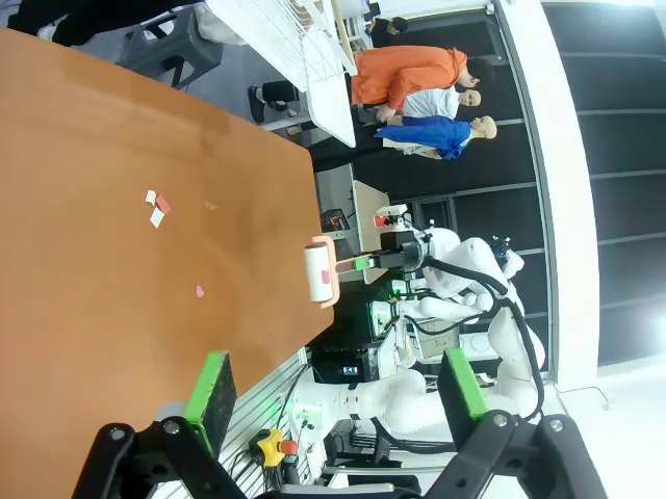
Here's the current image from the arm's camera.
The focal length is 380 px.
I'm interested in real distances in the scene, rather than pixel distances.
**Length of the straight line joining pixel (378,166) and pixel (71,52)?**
Around 3.44 m.

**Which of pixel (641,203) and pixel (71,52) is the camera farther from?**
Pixel (641,203).

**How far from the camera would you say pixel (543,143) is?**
Around 3.09 m.

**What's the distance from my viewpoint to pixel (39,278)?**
Around 0.33 m.

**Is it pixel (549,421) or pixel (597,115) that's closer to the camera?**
Pixel (549,421).

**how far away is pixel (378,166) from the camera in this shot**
Around 3.65 m.

